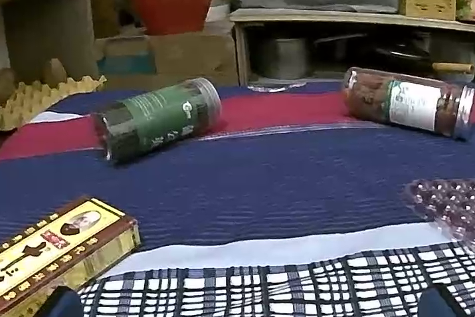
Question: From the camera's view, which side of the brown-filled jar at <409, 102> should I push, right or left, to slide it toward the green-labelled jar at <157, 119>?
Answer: right

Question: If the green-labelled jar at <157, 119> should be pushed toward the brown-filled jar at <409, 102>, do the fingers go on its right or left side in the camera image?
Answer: left

